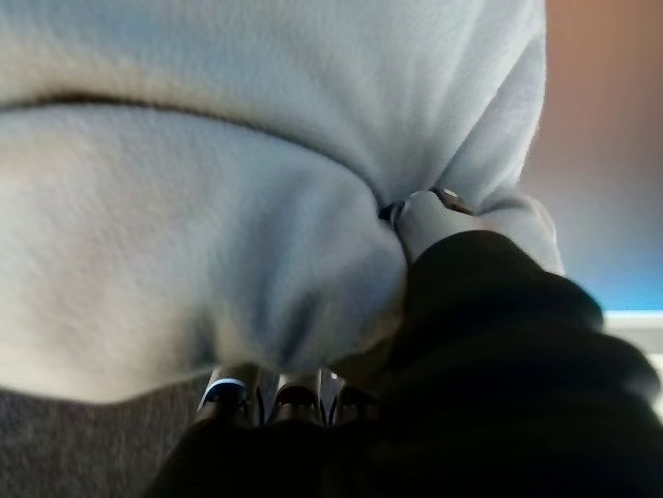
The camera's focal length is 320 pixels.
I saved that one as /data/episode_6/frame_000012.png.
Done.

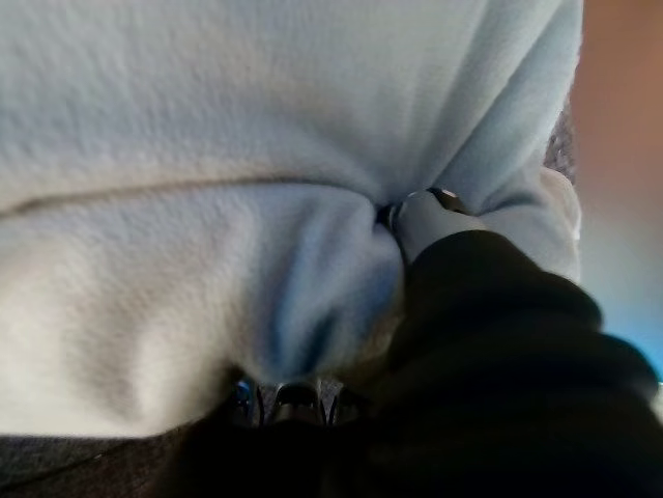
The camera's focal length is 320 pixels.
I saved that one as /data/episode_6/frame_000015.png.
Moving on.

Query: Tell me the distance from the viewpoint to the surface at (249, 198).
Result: 6.6 cm.
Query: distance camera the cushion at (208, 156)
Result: 6.2 cm.
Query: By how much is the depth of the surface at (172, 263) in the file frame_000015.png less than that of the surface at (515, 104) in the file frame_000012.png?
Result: 2.4 cm.
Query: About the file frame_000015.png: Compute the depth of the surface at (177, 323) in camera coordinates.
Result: 6.4 cm.
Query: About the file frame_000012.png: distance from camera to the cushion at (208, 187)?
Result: 6.1 cm.
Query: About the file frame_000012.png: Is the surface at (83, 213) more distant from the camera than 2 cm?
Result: Yes.
